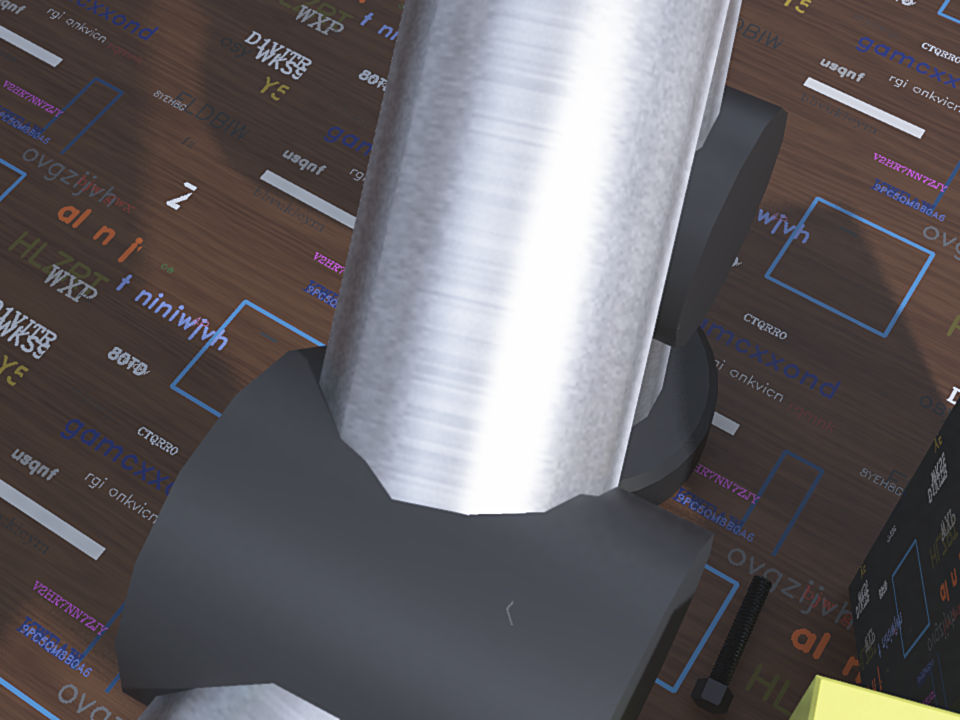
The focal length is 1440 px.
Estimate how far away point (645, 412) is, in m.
0.553
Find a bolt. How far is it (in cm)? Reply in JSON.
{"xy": [739, 633], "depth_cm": 54.0}
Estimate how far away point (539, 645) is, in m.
0.243
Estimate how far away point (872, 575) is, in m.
0.523
